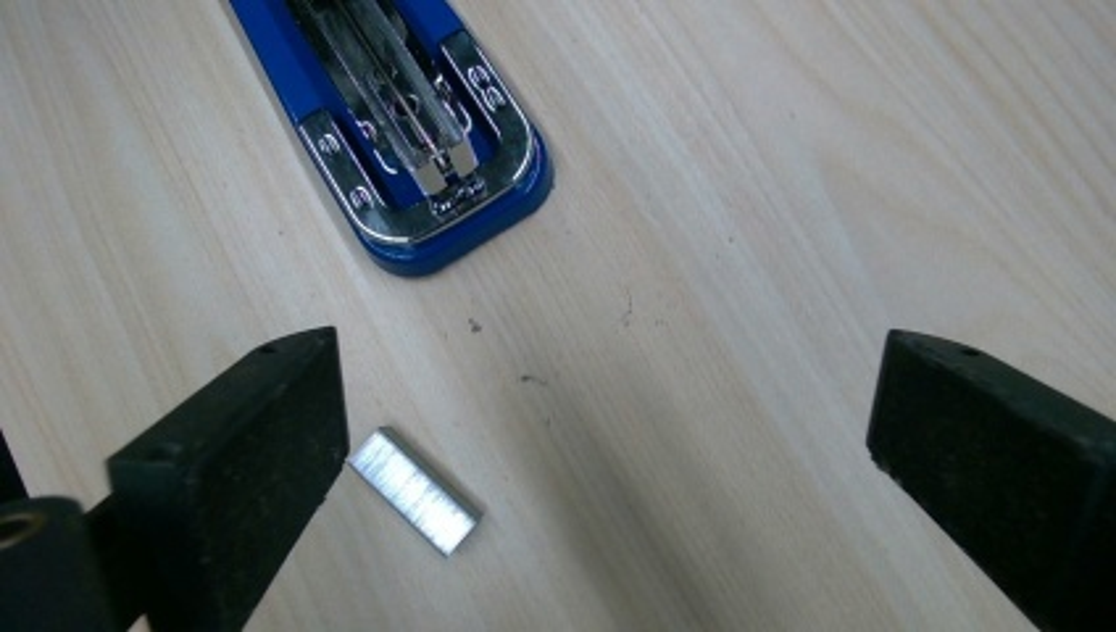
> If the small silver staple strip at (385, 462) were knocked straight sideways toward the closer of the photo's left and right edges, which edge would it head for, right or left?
Left
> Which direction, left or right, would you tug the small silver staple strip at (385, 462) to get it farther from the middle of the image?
Left
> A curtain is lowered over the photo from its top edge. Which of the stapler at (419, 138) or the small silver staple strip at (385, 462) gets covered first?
The stapler
